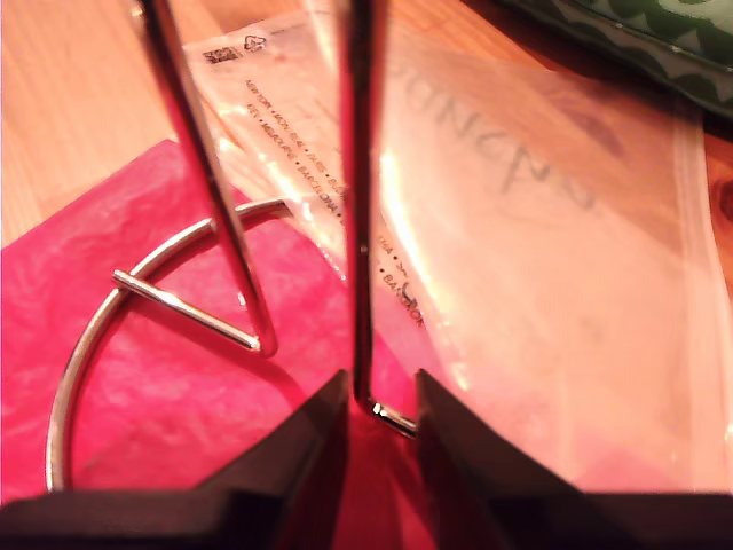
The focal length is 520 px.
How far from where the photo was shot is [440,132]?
7.80 inches

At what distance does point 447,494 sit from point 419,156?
0.415ft

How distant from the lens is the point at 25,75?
209mm

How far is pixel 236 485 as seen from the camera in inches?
3.13

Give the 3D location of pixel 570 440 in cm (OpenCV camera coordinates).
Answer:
(5.2, 4.3, 13.7)

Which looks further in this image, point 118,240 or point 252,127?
point 252,127

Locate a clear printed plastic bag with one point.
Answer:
(515, 206)

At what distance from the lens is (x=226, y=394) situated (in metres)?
0.141

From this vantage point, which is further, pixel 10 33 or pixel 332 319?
pixel 10 33

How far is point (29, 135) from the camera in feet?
0.626

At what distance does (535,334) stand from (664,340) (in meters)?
0.038

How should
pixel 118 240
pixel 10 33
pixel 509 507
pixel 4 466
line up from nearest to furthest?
pixel 509 507, pixel 4 466, pixel 118 240, pixel 10 33

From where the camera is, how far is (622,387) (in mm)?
145

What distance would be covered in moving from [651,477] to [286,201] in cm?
13.4

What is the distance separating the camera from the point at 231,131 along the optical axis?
19.5cm

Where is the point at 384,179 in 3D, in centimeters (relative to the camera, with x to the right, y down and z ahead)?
(0.4, -3.5, 18.4)

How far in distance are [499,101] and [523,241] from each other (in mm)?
70

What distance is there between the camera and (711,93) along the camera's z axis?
0.188m
